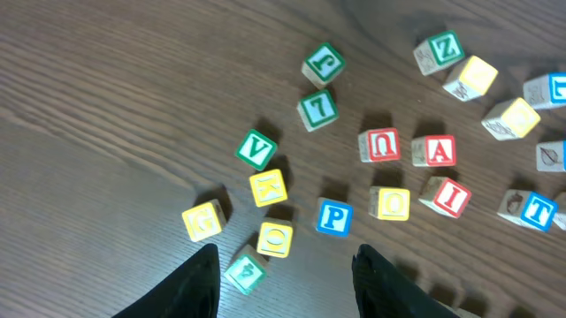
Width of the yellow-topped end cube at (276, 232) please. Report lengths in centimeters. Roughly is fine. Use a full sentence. The width of the yellow-topped end cube at (276, 232) is 3 cm.
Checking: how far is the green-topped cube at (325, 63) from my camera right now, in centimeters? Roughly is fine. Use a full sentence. The green-topped cube at (325, 63) is at a depth of 28 cm.
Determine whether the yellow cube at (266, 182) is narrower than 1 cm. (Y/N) N
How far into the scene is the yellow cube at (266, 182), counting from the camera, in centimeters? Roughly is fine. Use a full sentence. Relative to the camera, the yellow cube at (266, 182) sits at a depth of 27 cm.
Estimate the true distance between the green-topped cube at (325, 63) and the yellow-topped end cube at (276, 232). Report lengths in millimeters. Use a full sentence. The Euclidean distance from the green-topped cube at (325, 63) to the yellow-topped end cube at (276, 232) measures 169 mm.
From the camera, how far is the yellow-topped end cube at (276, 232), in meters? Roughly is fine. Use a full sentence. The camera sees the yellow-topped end cube at (276, 232) at a depth of 0.27 m.
